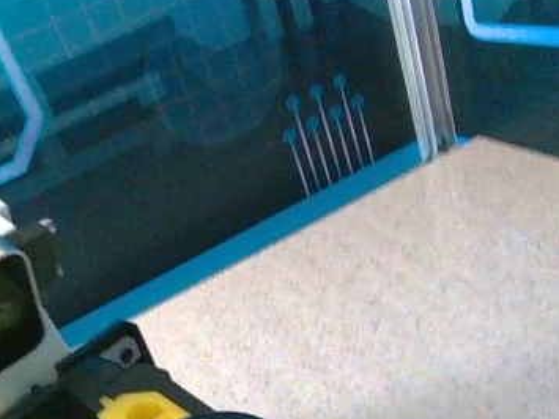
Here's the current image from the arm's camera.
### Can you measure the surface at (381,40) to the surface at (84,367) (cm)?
75.1 cm

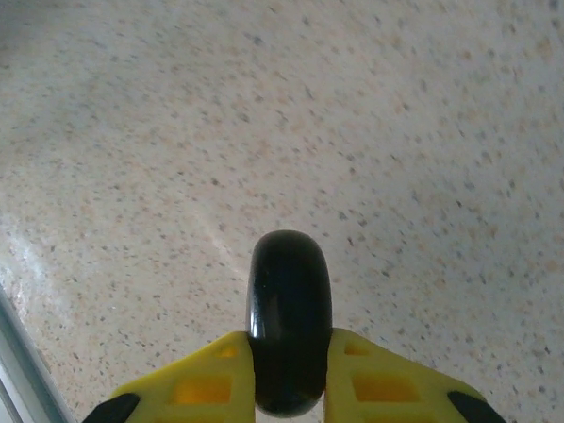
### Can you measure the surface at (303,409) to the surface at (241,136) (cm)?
13.6 cm

